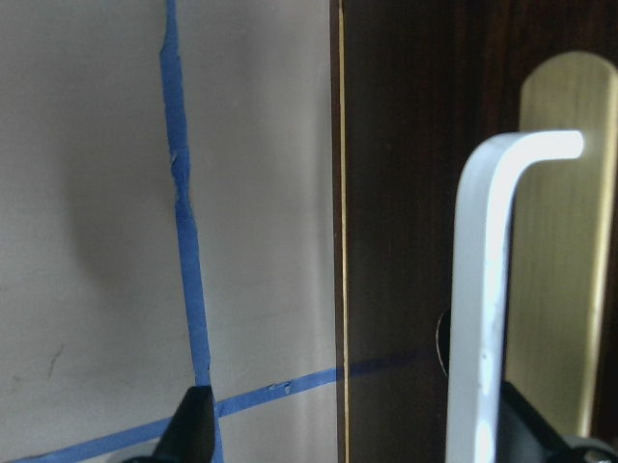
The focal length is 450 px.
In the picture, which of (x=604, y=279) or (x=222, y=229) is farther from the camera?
(x=222, y=229)

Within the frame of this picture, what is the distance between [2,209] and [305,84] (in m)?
0.163

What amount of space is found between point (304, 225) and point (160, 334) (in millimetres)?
101

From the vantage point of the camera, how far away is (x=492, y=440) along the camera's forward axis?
132 millimetres

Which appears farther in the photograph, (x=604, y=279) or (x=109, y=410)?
(x=109, y=410)

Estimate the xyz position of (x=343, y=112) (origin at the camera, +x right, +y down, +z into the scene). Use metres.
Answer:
(0.017, -0.067, 0.251)

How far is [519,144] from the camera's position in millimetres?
120

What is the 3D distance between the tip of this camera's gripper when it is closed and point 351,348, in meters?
0.107

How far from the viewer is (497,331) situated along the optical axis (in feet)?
0.416

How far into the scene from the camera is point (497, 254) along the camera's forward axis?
123mm

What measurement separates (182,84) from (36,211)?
93mm

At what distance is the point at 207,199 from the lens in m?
0.240

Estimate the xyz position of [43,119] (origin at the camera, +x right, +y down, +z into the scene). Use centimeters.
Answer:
(-12.2, -5.1, 20.2)

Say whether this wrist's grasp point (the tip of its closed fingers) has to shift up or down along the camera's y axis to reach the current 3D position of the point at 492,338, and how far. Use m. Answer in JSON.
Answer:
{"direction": "up", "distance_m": 0.028}

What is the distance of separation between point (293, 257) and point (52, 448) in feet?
0.525

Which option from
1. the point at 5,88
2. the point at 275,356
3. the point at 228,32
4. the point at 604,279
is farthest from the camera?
the point at 275,356

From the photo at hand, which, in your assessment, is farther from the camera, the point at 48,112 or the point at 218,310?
the point at 218,310

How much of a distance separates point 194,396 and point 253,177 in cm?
14.0

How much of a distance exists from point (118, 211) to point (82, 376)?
0.086 m

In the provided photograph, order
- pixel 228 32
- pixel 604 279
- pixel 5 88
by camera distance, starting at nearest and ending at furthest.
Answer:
pixel 604 279 → pixel 5 88 → pixel 228 32

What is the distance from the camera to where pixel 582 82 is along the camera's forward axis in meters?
0.119

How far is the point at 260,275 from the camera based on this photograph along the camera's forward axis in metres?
0.260

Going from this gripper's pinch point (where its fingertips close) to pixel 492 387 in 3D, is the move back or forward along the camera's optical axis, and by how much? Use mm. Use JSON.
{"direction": "back", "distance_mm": 32}

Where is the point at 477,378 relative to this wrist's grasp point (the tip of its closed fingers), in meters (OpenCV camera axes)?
(0.036, -0.016, -0.031)

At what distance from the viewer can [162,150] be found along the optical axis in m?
0.226

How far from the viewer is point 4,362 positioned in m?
0.211

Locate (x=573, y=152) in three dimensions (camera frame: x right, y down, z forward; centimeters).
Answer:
(7.0, -2.1, 12.1)
